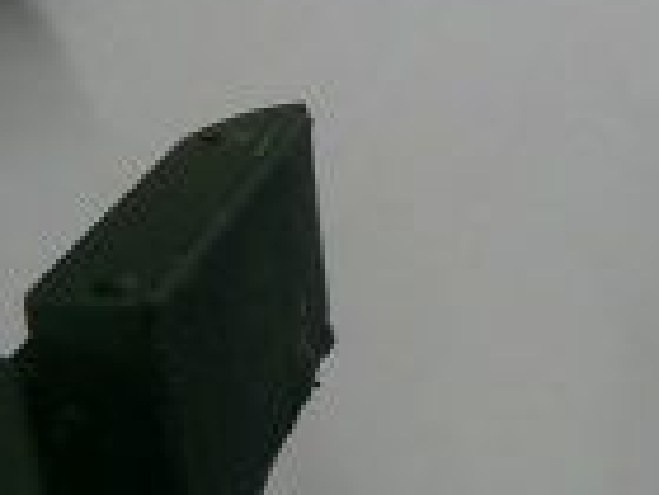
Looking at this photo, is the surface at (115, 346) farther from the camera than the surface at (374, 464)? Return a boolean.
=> False
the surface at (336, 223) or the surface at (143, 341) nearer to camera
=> The surface at (143, 341)
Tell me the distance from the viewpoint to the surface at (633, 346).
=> 18.5 cm
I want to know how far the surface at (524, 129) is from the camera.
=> 22.1 cm
